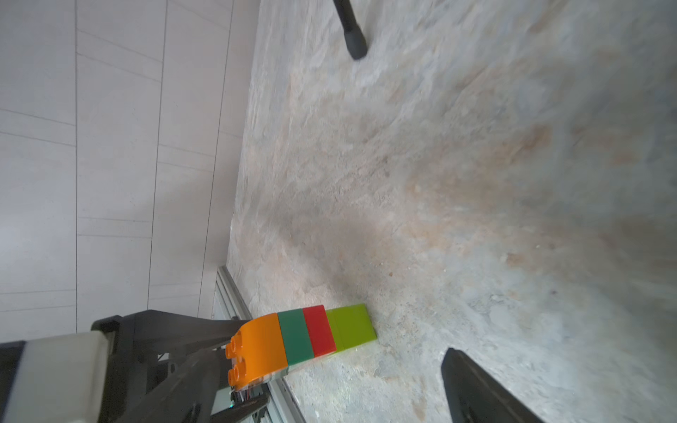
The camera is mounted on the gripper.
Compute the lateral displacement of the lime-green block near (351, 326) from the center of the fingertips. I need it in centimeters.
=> 1.9 right
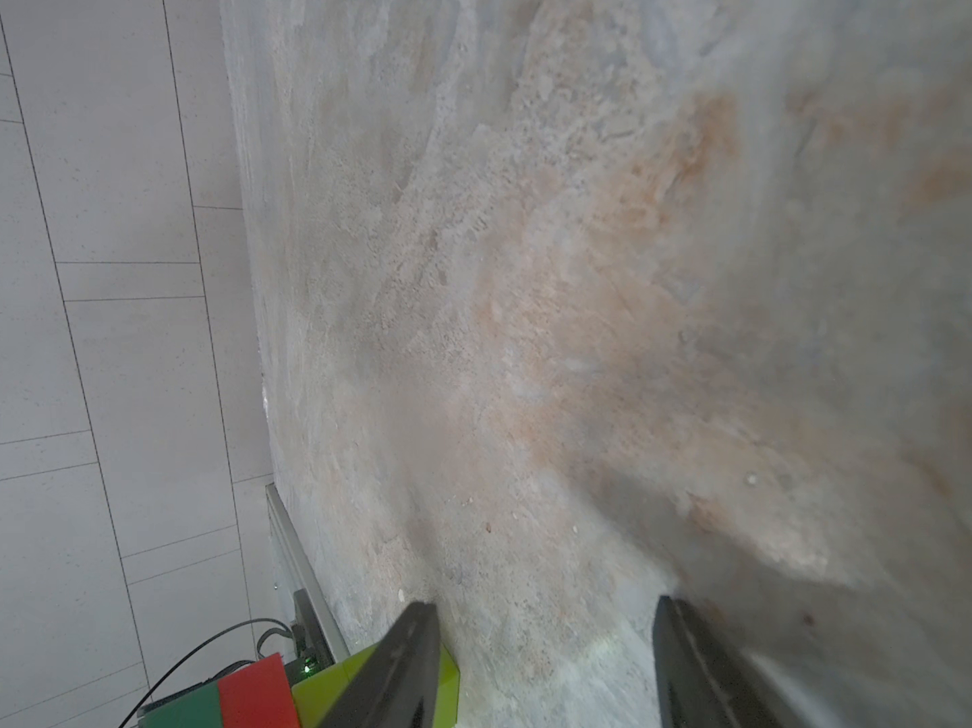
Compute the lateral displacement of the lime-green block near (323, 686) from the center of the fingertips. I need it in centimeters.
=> 9.1 left
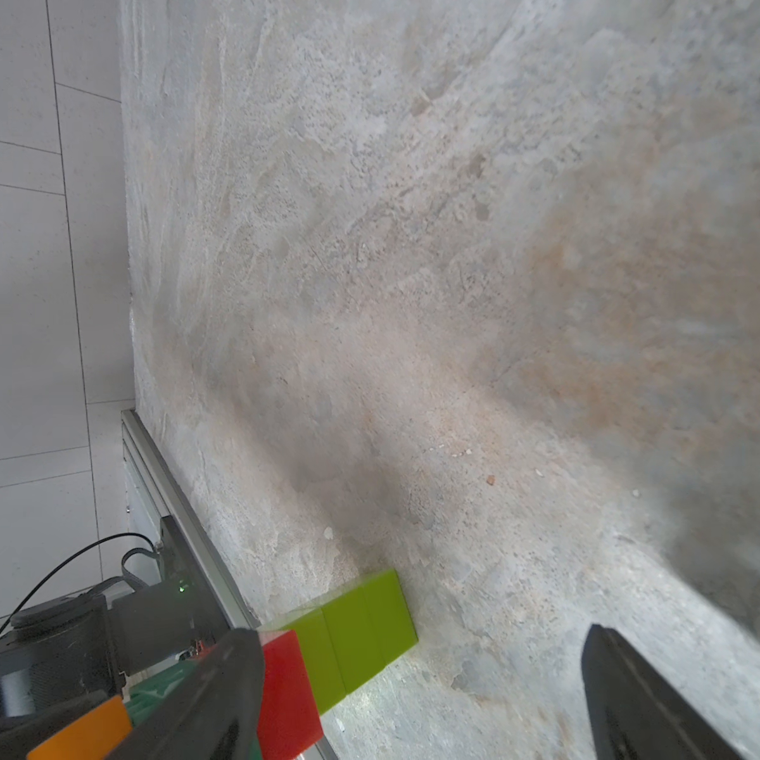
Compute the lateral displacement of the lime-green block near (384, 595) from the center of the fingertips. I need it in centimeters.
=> 1.6 left
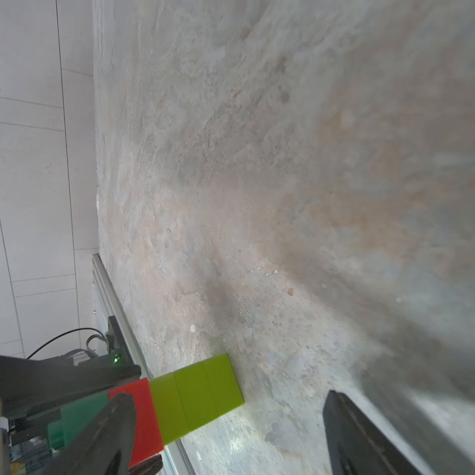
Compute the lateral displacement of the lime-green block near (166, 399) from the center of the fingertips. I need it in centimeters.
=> 3.6 left
